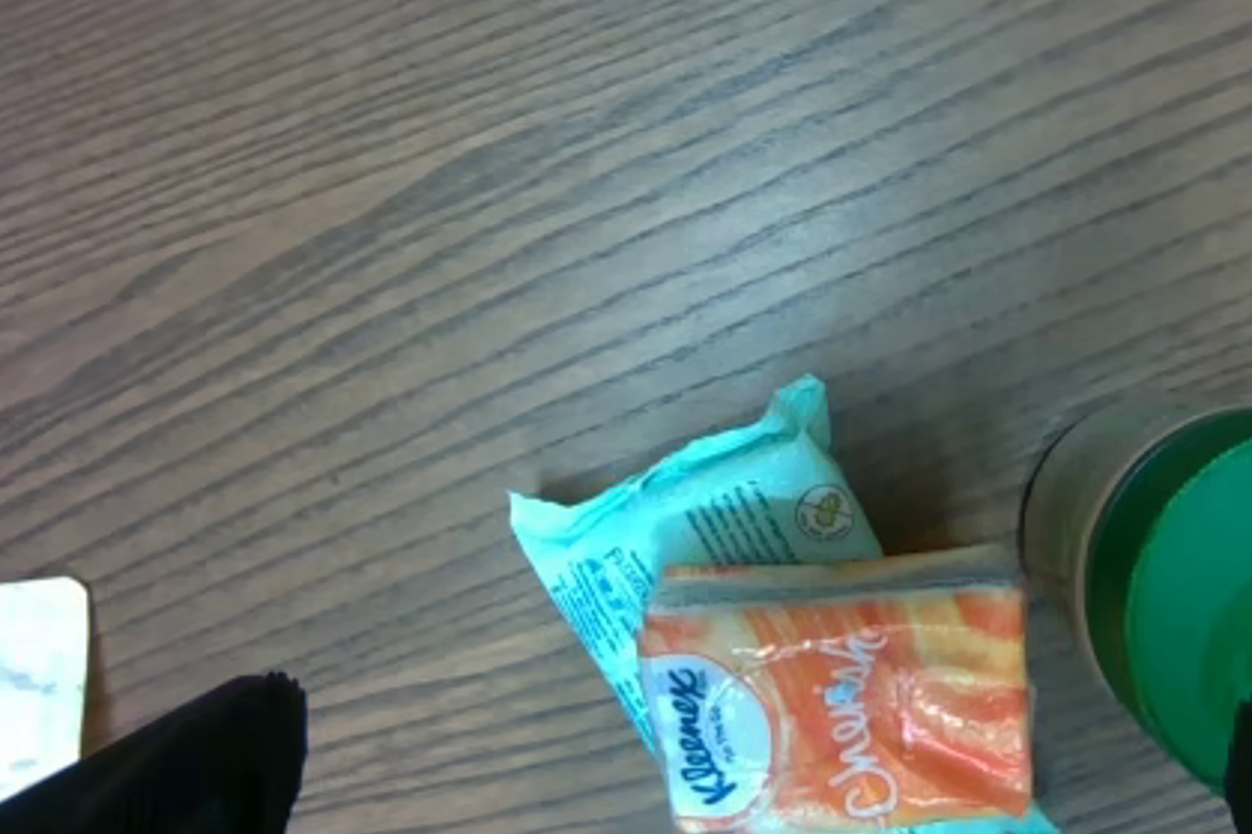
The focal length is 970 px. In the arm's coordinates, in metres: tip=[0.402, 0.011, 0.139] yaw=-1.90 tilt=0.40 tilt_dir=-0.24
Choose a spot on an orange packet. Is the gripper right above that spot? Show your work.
Orange packet: pixel (829, 674)
Spot straight below the gripper: (792, 525)
Offset right in the picture ≈ 0.008 m
Offset up in the picture ≈ -0.026 m
Picture right, in the arm's axes = (cos(yaw), sin(yaw)) = (cos(-1.90), sin(-1.90)) = (-0.323, -0.946)
Picture up, in the arm's axes = (-sin(yaw), cos(yaw)) = (0.946, -0.323)
Move = offset right × picture right + offset up × picture up = 0.008 × (-0.323, -0.946) + (-0.026) × (0.946, -0.323) = (-0.027, 0.001) m
Goal = tip + move = (0.402, 0.011) + (-0.027, 0.001) = (0.375, 0.012) m
Distance to move = √((-0.027)² + 0.001²) = 0.027 m
Lined up (within 0.02 m)? 0.027 ≥ 0.02, so no
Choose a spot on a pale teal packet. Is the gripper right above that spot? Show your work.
Pale teal packet: pixel (742, 500)
Spot straight below the gripper: (792, 525)
Offset right in the picture ≈ -0.010 m
Offset up in the picture ≈ 0.005 m
Picture right, in the arm's axes = (cos(yaw), sin(yaw)) = (cos(-1.90), sin(-1.90)) = (-0.323, -0.946)
Picture up, in the arm's axes = (-sin(yaw), cos(yaw)) = (0.946, -0.323)
Move = offset right × picture right + offset up × picture up = -0.010 × (-0.323, -0.946) + 0.005 × (0.946, -0.323) = (0.008, 0.008) m
Goal = tip + move = (0.402, 0.011) + (0.008, 0.008) = (0.410, 0.019) m
Distance to move = √(0.008² + 0.008²) = 0.011 m
Lined up (within 0.02 m)? 0.011 < 0.02, so yes
